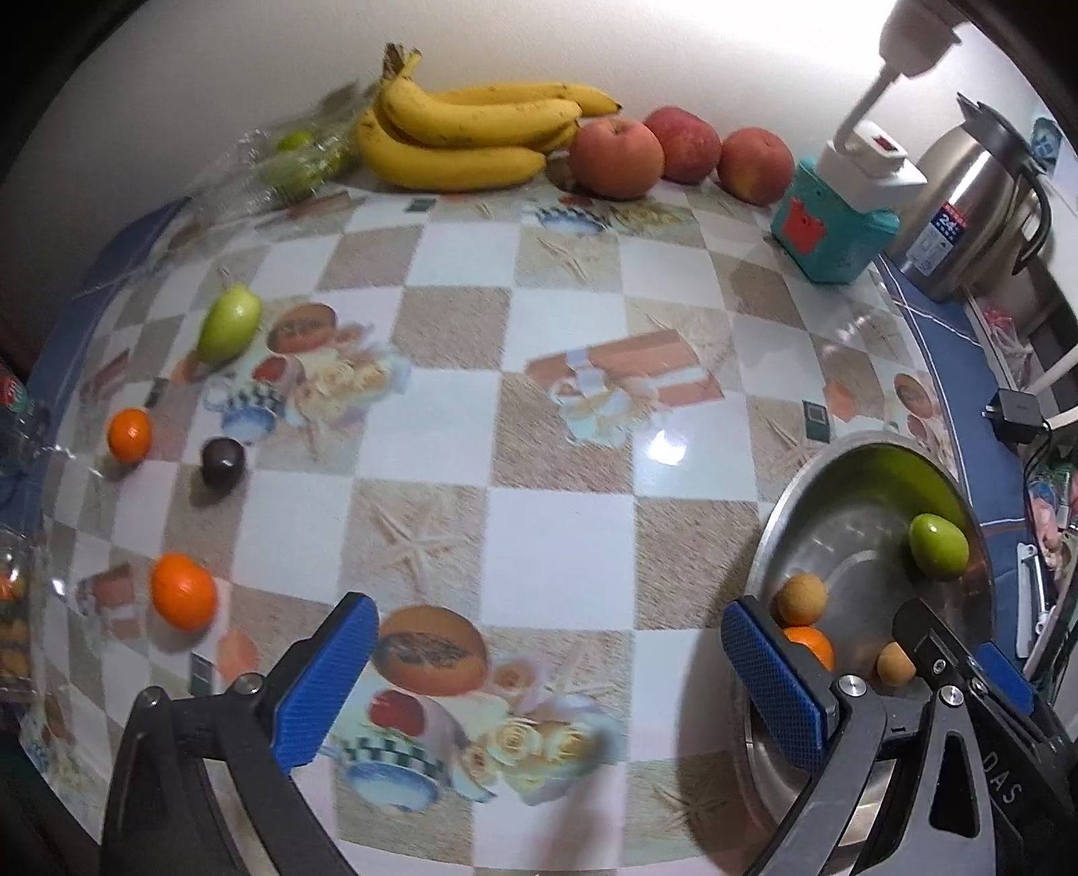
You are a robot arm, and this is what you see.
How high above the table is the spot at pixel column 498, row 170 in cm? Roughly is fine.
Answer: 2 cm
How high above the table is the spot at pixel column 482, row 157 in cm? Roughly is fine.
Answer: 3 cm
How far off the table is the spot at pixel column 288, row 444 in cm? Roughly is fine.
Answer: 0 cm
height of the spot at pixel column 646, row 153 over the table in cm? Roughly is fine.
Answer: 5 cm
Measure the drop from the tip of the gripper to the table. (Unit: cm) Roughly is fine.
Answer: 5 cm
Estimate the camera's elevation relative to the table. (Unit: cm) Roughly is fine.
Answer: 18 cm
